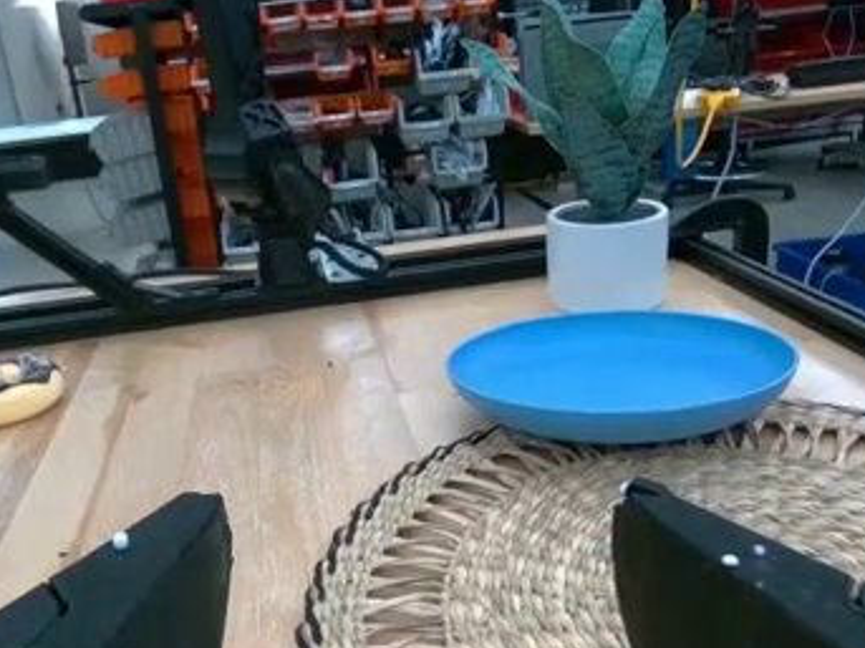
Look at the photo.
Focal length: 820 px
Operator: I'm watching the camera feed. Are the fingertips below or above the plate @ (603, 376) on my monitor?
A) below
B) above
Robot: A
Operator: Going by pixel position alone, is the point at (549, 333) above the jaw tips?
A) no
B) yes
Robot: B
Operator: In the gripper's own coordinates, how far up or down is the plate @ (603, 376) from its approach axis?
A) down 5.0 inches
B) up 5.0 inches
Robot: A
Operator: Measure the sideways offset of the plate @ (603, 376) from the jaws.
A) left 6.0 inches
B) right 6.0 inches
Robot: B
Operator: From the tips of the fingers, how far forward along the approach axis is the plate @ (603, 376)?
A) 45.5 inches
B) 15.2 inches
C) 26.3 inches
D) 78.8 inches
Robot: B
